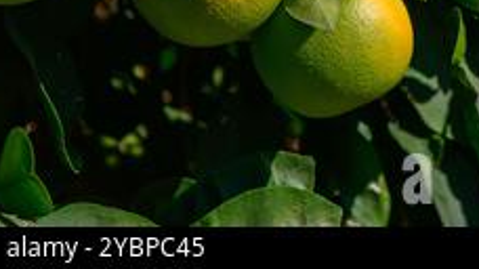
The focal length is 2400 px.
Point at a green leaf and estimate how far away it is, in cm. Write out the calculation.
Pixel: (51, 76)
Edges: (28, 11), (78, 171)
Apparent size = sqrt((78 - 28)^2 + (171 - 11)^2) = 168 px
Real size ≈ 8.5 cm
Depth = focal length * real size / apparent size = 2400 * 8.5 / 168 = 121.4 cm
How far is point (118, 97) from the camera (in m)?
1.509
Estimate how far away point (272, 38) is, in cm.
122.8
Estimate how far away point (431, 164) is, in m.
1.406
